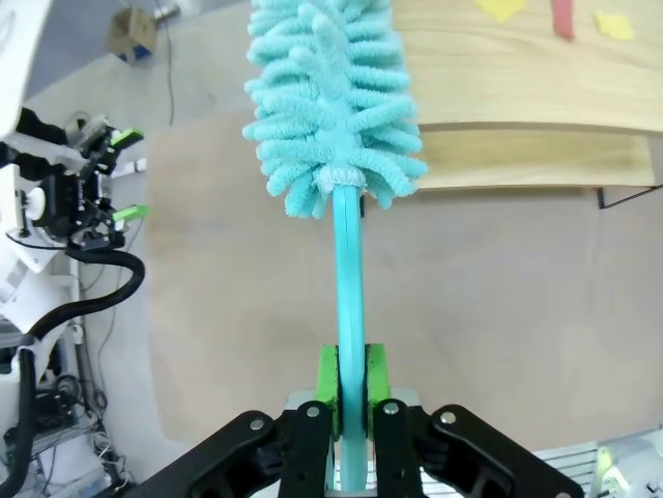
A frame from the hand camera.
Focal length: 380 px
### Is the distance from the camera to pixel (x=170, y=335) smaller than the distance from the camera to the fluffy teal duster @ (x=332, y=104)? Reply YES or NO.
NO.

### Camera distance of pixel (x=275, y=393)? (in centimeters)
58.1 centimeters.

### Pick the nearer of pixel (x=608, y=258) and pixel (x=178, y=257).
Pixel (x=608, y=258).

### Measure the straight-line distance from pixel (x=608, y=258) to the fluffy teal duster @ (x=332, y=104). (in centimeters)
56.7 centimeters.

### Work out which of pixel (x=584, y=482) and pixel (x=131, y=452) is closer to the camera.
Pixel (x=584, y=482).

### Taking 90 centimeters as the threshold, is pixel (x=104, y=75) beyond it from the camera? Reply YES or NO.
YES.

